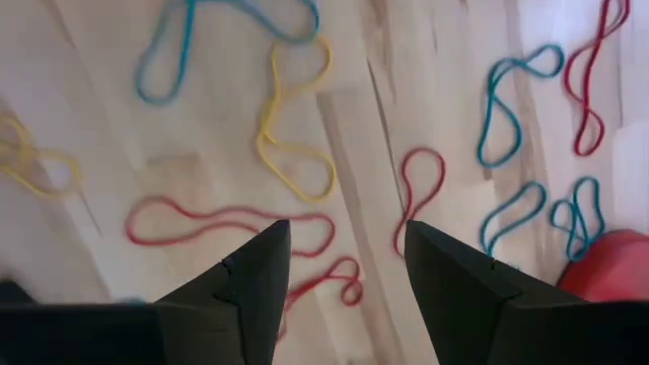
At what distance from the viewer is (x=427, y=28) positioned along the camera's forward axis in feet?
0.796

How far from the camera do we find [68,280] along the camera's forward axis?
221 millimetres

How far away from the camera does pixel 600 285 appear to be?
0.309m

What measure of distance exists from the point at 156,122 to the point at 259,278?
0.600 ft

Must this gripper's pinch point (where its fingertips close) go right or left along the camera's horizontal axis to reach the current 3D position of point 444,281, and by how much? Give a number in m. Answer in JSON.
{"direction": "right", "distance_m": 0.019}

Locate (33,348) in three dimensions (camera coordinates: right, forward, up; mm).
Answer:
(-32, 36, -18)

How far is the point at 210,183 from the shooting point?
230 millimetres

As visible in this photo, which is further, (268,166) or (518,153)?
(518,153)

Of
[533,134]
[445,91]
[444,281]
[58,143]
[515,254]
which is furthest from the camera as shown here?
[515,254]

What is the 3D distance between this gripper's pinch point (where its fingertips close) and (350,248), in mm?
162

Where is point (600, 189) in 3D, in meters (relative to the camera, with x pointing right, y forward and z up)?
(0.270, 0.318, -0.006)

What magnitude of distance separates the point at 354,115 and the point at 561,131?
195 millimetres

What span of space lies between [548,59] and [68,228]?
383 millimetres

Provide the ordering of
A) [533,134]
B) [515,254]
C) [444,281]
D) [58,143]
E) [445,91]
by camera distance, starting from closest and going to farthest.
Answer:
[444,281] < [58,143] < [445,91] < [533,134] < [515,254]

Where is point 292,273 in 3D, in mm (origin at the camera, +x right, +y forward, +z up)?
(-24, 259, -71)

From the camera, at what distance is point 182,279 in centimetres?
23.9

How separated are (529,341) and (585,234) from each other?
356 millimetres

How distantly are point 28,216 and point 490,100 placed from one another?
0.339m

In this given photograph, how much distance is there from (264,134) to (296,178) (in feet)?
0.131

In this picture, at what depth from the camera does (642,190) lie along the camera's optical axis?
0.331 metres

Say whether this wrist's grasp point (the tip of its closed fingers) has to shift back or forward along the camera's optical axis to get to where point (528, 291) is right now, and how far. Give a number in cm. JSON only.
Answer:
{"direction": "back", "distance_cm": 4.7}

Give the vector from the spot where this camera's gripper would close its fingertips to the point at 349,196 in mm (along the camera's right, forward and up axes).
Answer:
(10, 148, 8)

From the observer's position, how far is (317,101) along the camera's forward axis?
23.5cm

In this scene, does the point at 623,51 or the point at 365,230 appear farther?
the point at 623,51

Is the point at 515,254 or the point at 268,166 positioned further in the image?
the point at 515,254

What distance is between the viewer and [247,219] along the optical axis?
242 millimetres

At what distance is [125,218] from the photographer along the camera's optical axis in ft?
0.726
